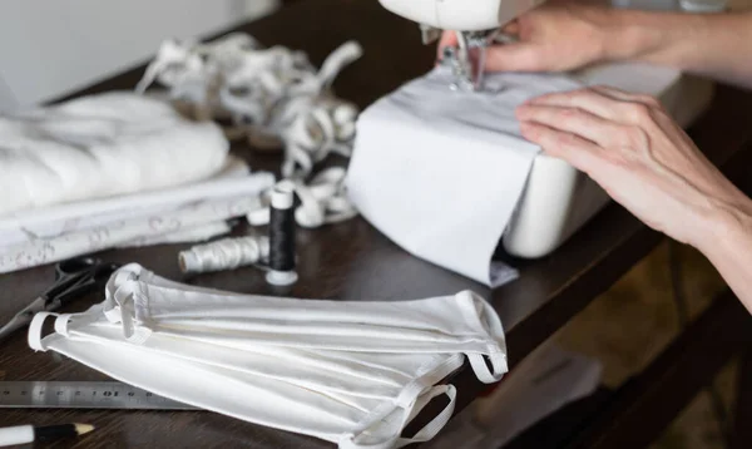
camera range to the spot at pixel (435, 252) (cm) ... 105.7
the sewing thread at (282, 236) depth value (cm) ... 101.7
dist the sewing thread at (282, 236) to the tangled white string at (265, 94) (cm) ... 24.7
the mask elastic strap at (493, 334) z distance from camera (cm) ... 97.9
